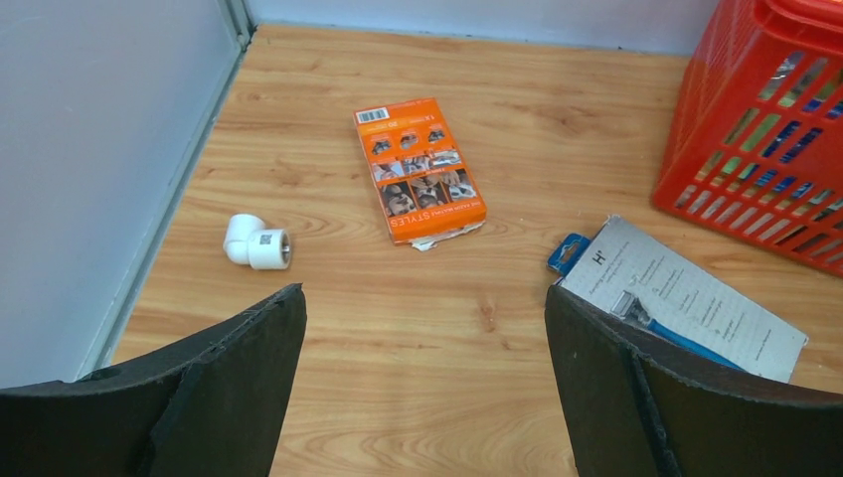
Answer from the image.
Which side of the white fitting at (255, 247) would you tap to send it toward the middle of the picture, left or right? left
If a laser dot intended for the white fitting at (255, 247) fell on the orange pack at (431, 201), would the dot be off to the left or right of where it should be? right
